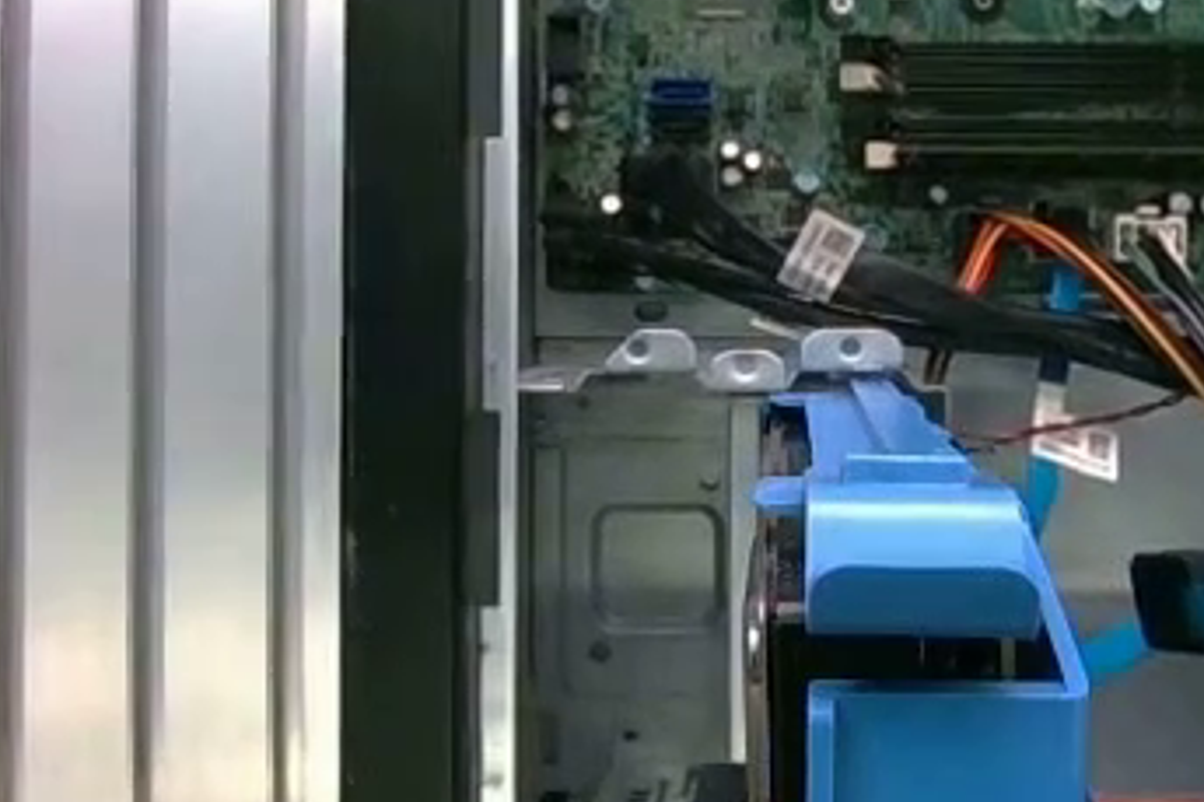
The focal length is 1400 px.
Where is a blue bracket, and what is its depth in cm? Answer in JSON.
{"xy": [943, 786], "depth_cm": 10.6}
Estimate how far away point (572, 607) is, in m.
0.389
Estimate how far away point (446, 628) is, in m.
0.219
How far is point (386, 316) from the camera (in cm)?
22.0
